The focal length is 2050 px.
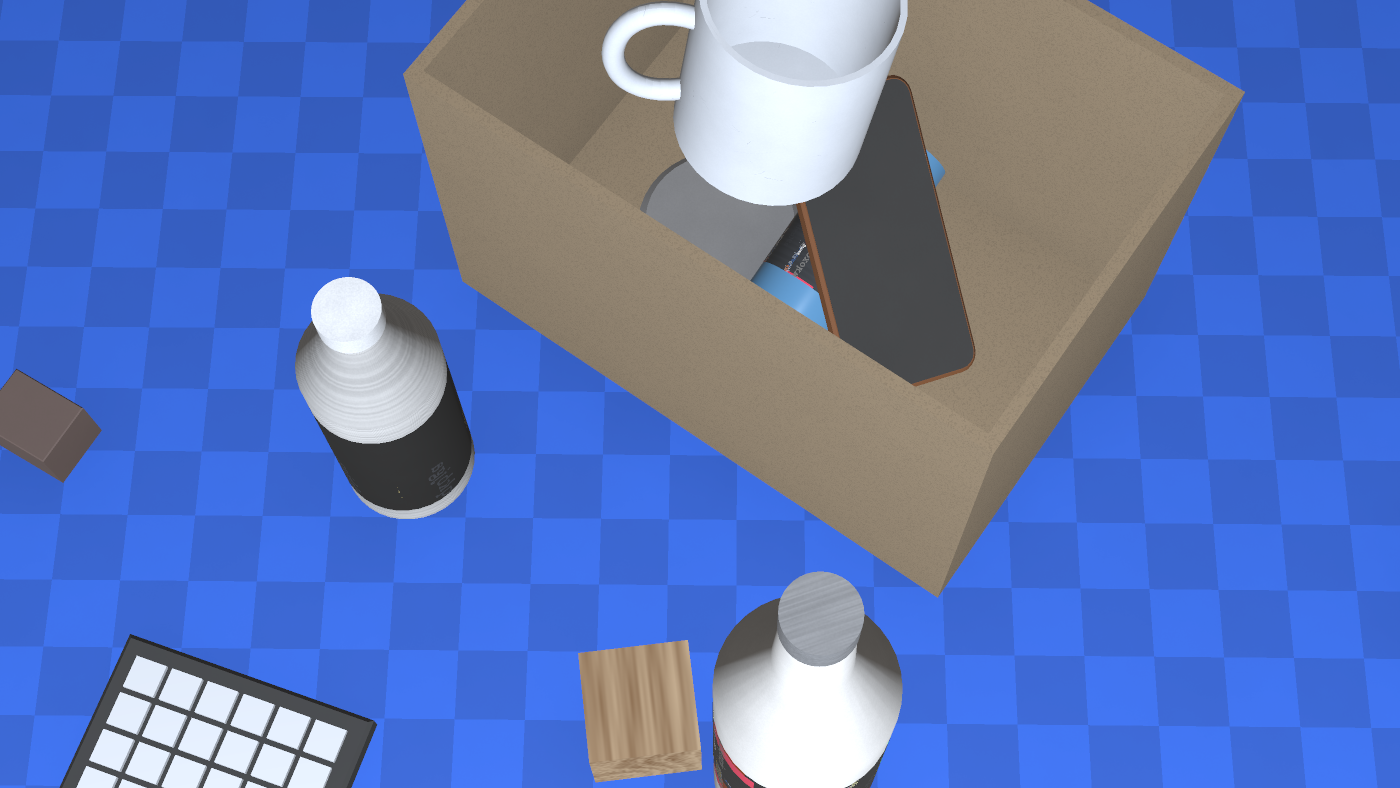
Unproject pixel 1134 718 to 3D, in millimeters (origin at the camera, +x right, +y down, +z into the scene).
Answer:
(212, 159, 1001)

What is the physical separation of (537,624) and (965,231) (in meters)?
0.308

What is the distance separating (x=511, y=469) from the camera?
3.443 feet

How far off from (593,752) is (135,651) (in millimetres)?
238

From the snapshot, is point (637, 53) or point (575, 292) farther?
point (637, 53)

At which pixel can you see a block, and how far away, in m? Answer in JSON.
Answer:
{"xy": [44, 426], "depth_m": 1.023}

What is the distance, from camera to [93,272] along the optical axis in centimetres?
109.0

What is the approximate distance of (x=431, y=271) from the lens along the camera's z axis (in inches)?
42.87

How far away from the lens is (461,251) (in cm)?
104.3

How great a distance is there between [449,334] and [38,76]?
0.921ft

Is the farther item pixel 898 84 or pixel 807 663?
pixel 898 84

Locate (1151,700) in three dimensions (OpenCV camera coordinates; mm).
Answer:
(221, 150, 1004)

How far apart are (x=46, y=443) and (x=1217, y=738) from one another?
1.952ft

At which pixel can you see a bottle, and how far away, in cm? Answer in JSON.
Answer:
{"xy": [805, 692], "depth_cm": 76.0}

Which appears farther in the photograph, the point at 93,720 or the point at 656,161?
the point at 656,161

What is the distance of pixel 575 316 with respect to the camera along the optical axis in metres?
1.013

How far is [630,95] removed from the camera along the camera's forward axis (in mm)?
1122

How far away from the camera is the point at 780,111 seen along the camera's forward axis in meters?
0.854

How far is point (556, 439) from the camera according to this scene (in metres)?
1.055
